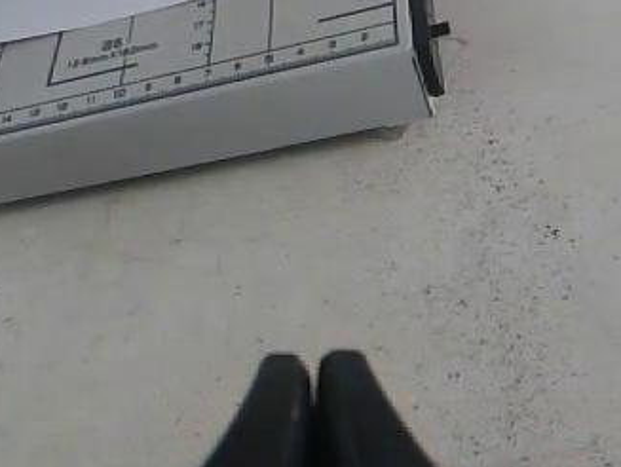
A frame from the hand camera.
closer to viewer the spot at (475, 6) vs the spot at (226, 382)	The spot at (226, 382)
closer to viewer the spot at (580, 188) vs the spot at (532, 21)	The spot at (580, 188)
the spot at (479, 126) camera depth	11.3in
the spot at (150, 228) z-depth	12.1in
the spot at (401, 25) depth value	10.6in
